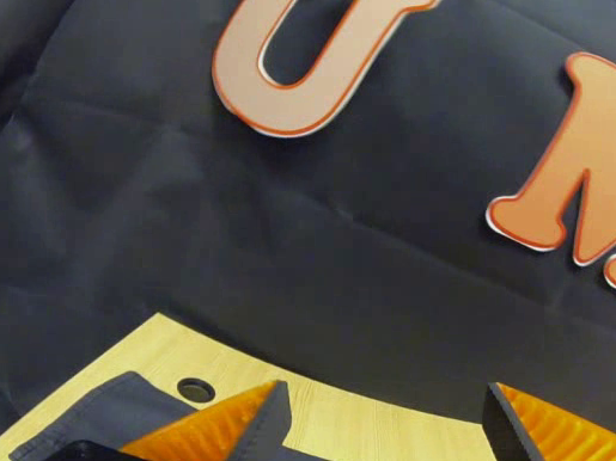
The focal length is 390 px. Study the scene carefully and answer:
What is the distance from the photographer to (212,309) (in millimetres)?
669

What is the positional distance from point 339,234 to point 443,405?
0.427 m

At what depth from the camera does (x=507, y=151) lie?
444mm

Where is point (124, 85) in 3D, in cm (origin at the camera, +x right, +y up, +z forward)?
(-33.5, 27.9, 57.5)

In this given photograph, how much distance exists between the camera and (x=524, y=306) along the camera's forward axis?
51.4cm

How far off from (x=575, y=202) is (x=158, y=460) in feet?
1.823

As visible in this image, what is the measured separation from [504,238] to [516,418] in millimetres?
445

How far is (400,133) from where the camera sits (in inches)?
19.31

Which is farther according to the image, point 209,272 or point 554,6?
point 209,272

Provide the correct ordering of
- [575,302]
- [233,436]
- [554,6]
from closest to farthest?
[233,436], [554,6], [575,302]

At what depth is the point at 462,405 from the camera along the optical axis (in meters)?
0.616

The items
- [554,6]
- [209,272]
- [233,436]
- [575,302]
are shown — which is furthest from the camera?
[209,272]

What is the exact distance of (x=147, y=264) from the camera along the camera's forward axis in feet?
2.221

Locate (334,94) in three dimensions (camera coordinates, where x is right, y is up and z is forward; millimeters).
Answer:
(29, 209, 492)

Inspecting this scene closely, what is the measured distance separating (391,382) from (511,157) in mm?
483

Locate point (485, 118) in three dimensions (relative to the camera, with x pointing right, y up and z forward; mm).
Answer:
(227, 170, 444)

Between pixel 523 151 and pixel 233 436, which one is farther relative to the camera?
pixel 523 151

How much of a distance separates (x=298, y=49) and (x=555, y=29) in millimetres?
373

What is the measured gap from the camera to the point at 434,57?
443mm

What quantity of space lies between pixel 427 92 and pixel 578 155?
229 millimetres

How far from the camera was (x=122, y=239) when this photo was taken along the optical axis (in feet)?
2.222

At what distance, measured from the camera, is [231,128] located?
1.938ft

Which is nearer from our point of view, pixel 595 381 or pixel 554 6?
pixel 554 6
